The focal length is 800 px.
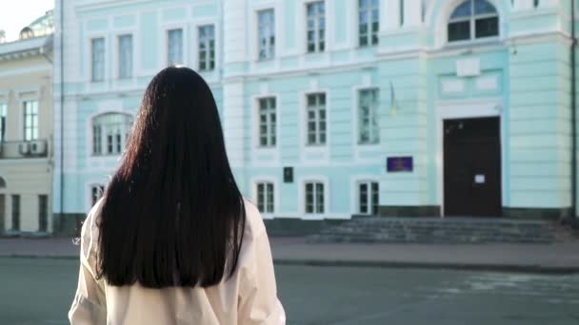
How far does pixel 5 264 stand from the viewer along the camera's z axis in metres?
21.5

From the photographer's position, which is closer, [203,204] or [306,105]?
[203,204]

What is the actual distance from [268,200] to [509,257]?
13140 millimetres

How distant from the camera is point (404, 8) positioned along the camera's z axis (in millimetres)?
25672

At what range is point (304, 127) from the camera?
95.4ft

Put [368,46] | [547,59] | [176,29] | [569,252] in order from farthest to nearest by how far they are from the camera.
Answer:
1. [176,29]
2. [368,46]
3. [547,59]
4. [569,252]

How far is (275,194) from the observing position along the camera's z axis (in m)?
29.6

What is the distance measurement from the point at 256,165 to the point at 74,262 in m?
9.85

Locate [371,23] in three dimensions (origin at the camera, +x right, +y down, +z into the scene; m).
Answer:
(2.82, -4.78, 27.56)

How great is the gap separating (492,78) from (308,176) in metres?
7.70

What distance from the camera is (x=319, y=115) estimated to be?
2891 cm

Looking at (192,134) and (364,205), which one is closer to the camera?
(192,134)

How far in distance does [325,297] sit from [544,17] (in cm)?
1434

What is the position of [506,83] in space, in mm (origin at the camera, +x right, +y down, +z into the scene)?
(6477, -2377, 24047)

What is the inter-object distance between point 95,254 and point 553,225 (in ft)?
70.1

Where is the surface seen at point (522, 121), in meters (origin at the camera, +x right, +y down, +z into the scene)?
(6.81, -1.21, 23.52)

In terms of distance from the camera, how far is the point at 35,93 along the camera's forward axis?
35812 millimetres

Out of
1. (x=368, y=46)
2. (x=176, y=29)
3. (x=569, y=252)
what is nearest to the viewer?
(x=569, y=252)

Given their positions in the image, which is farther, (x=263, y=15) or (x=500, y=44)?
(x=263, y=15)

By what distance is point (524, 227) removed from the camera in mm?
22266

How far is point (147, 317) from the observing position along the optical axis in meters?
2.32

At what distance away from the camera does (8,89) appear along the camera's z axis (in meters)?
36.9

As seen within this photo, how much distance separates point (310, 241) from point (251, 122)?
6653 mm
